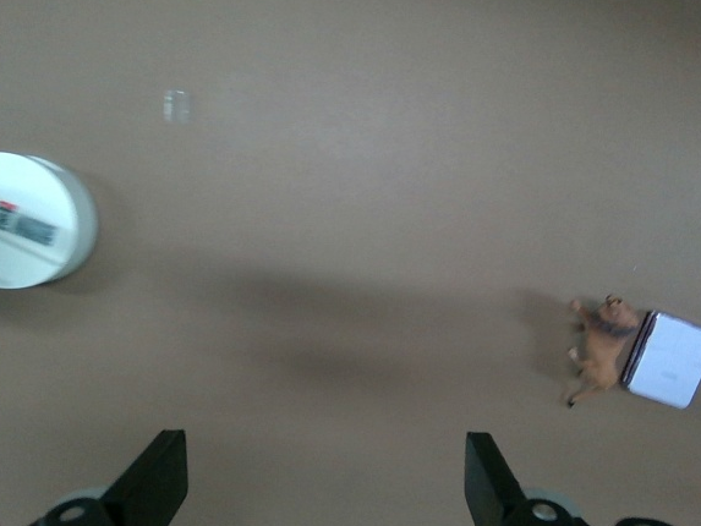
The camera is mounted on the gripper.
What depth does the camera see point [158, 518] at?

5.1 inches

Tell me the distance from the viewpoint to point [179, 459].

5.8 inches

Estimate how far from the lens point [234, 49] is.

16.8 inches

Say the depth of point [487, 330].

18.7 inches

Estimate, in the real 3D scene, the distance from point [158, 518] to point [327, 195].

13.7 inches

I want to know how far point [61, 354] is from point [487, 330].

16.4 inches

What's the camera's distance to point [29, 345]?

17.9 inches

